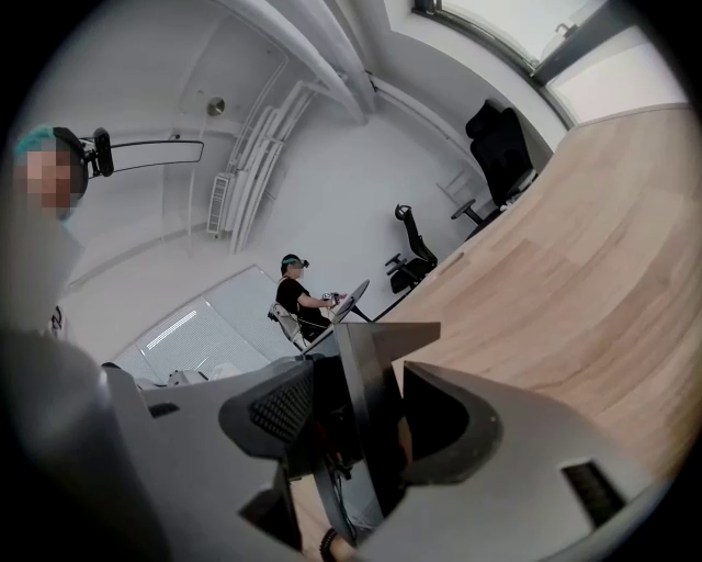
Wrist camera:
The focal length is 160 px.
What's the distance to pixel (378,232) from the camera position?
7.0 ft
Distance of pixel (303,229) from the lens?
8.1 ft
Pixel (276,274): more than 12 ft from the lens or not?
No
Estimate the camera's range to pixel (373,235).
7.1 ft
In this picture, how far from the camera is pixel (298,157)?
6.7 ft
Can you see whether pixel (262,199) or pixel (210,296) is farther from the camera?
Pixel (262,199)
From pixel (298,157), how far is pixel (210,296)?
7.9 ft
